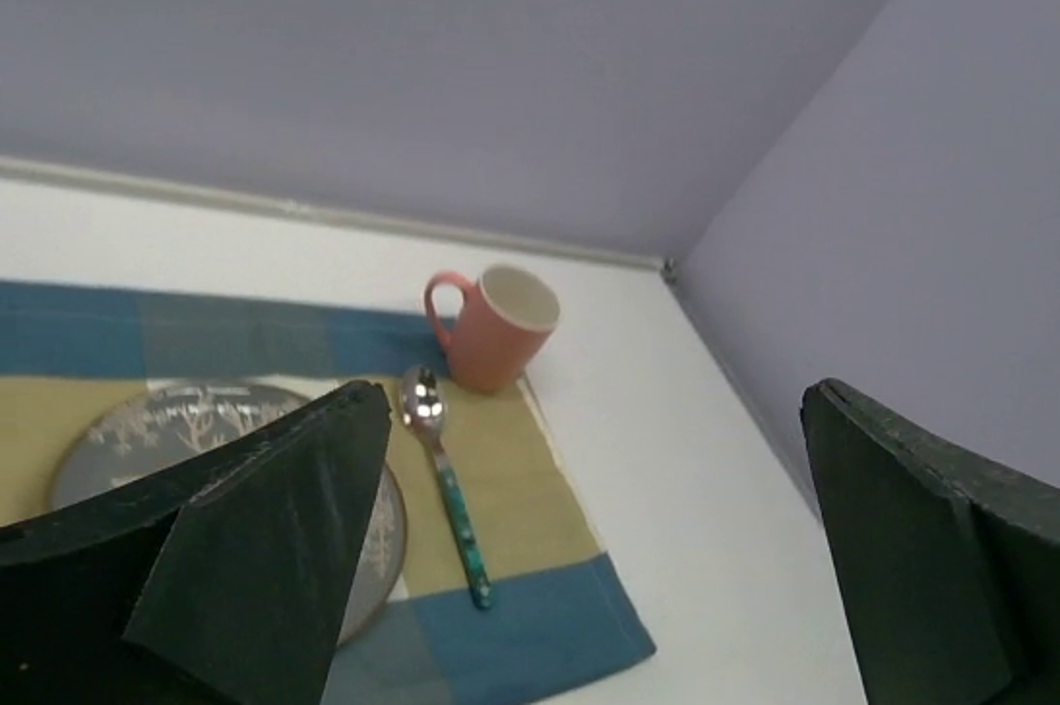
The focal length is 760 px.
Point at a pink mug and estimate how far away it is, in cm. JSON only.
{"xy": [510, 310], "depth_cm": 68.6}
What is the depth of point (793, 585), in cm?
75.3
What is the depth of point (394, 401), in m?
0.625
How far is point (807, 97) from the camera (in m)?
0.970
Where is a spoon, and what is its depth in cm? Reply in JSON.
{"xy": [423, 413], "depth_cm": 62.9}
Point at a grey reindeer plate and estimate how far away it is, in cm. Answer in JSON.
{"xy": [165, 427], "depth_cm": 50.4}
